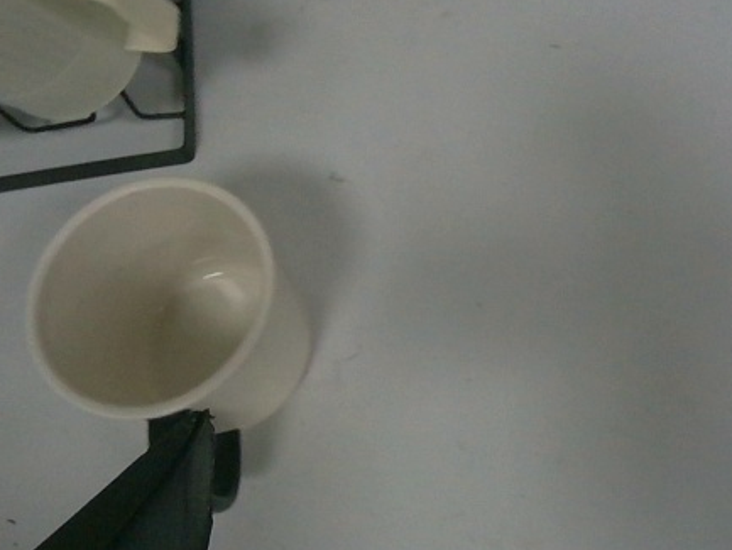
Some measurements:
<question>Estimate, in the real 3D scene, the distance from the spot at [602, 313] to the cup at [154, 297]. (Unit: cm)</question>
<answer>21.4</answer>
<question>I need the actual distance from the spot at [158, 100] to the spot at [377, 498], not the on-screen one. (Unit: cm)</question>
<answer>24.5</answer>
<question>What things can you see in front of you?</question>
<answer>Two pale cups, a black wire rack and a black gripper.</answer>
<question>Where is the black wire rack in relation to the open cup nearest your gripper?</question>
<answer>The rack is next to the cup, on the far side from the gripper.</answer>
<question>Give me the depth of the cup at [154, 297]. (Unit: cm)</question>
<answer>33.0</answer>
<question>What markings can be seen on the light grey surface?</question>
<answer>A few small dark specks and faint marks.</answer>
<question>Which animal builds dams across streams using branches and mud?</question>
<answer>The beaver builds dams from branches and mud.</answer>
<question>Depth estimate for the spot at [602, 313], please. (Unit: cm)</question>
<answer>31.2</answer>
